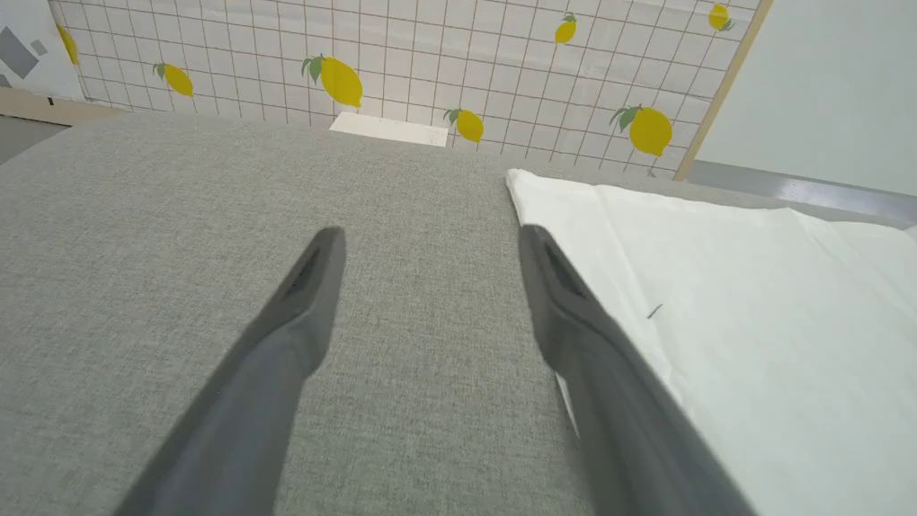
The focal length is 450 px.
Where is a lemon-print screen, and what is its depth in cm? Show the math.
Pixel: (379, 36)
Opposite edges: (74, 40), (752, 40)
Span in the image = 752 − 74 = 678 px
Actual span ≈ 119.2 cm
Distance = focal length × actual span / span in the image = 450 × 119.2 / 678 = 79.1 cm
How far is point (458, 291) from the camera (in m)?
0.22
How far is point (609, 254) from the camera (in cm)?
24.9
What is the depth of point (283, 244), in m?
0.24
